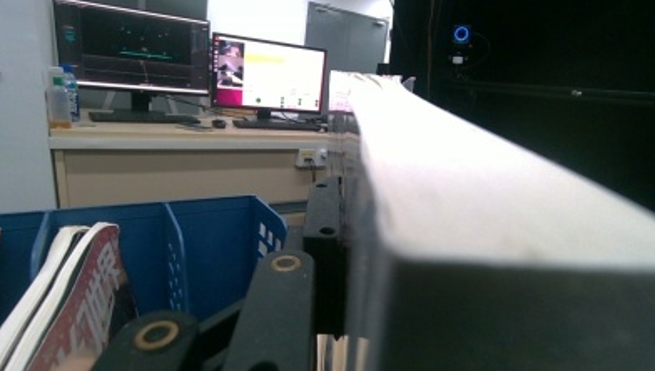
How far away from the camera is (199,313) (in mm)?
366

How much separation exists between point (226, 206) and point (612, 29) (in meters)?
1.33

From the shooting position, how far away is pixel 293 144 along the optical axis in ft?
5.54

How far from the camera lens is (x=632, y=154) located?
1037 millimetres

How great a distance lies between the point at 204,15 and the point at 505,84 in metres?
1.66

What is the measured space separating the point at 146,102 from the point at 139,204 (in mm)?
1701

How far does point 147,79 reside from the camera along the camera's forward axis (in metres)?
1.69

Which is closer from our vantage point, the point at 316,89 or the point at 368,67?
the point at 316,89

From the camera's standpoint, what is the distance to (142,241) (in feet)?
1.04

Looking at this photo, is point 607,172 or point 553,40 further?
point 553,40

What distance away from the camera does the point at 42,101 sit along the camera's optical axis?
118.7 centimetres

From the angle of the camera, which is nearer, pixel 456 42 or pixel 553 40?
pixel 553 40

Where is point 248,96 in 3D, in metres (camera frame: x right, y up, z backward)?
(-0.415, 0.468, -1.907)

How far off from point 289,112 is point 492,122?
1060 millimetres

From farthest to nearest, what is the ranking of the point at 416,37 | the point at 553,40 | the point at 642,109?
the point at 416,37
the point at 553,40
the point at 642,109

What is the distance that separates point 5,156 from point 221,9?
3.43 metres

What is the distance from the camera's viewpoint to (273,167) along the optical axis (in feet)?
5.54

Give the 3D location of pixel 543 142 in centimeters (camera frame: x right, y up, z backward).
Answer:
(78.5, 15.5, -129.1)

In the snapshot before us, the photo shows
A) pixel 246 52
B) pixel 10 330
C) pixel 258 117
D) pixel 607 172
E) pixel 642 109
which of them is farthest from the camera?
pixel 258 117

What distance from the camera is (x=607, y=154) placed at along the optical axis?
3.604ft

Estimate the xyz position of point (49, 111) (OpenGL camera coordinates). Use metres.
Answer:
(-0.950, 0.254, -1.248)

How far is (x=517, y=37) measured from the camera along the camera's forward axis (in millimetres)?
1410

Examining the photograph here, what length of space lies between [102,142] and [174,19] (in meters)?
0.73
